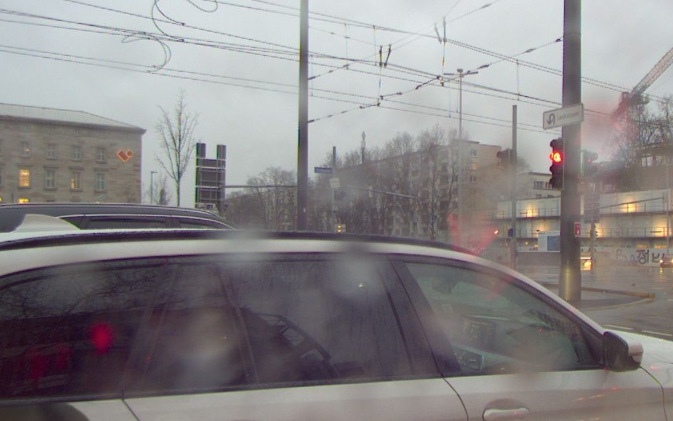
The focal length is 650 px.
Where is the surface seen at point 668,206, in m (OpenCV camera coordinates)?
(37.87, -0.45, 72.74)

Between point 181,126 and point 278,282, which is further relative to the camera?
point 181,126

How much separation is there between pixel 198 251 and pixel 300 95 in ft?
70.5

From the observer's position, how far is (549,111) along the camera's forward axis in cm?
1482

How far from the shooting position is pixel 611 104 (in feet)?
46.2

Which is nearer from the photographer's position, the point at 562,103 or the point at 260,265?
the point at 260,265

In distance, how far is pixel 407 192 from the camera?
173 feet

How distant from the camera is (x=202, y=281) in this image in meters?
2.11

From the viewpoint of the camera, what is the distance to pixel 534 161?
593 inches

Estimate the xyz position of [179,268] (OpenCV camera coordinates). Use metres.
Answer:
(-0.50, 0.18, 2.11)

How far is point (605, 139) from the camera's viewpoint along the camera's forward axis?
46.3ft

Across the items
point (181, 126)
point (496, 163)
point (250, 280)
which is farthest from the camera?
point (181, 126)

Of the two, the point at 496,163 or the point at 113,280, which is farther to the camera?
the point at 496,163

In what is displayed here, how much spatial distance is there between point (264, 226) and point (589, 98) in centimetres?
1318

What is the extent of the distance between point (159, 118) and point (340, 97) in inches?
245

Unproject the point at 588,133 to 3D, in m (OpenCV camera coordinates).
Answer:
(5.58, -1.64, 14.25)

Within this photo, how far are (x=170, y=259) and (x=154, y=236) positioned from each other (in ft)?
0.32

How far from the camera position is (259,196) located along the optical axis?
2280 mm

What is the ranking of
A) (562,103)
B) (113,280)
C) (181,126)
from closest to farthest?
(113,280) < (562,103) < (181,126)

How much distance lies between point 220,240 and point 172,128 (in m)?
21.8

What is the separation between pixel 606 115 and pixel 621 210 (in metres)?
70.4

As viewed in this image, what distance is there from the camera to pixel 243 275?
2188 millimetres

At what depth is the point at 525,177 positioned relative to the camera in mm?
14987
